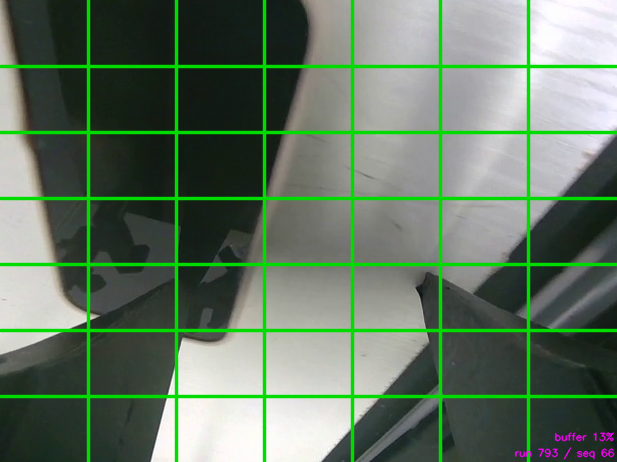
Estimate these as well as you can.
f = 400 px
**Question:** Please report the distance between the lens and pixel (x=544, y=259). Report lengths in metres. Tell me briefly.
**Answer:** Looks like 0.135 m.

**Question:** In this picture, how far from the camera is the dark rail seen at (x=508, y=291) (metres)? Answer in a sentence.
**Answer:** I'd say 0.147 m.

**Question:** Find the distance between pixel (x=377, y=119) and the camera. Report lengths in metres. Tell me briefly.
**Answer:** Somewhere near 0.107 m.

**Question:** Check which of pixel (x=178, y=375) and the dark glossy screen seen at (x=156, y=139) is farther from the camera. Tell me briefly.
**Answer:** Looks like pixel (x=178, y=375).

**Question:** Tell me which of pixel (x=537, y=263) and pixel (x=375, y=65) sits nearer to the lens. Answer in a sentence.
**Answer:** Pixel (x=375, y=65) is closer to the camera.

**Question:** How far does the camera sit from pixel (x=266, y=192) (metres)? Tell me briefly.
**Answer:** Maybe 0.127 m.

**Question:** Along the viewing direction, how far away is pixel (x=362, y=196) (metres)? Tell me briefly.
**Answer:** About 0.124 m.

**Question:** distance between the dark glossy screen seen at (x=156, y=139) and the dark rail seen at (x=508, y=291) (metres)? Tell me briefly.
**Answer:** Estimated: 0.134 m.

